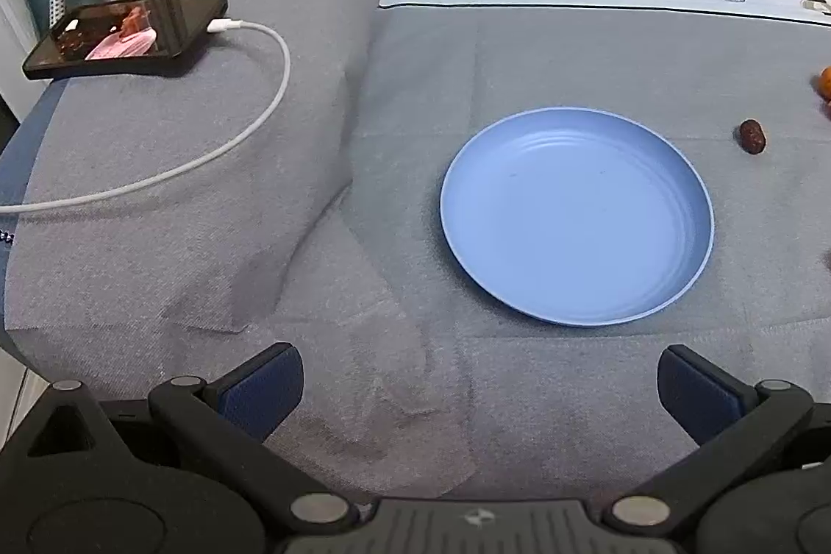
Query: The gripper's maximum opening is 43 cm. Is the blue plate seen at (575, 214) too wide to go between the fingers?
Result: No.
Query: Horizontally, relative to the phone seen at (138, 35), is the blue plate seen at (575, 214) left or right in the picture?
Result: right
Query: As seen in the frame, should the blue plate seen at (575, 214) be carried up or down to reach the phone?
Result: up
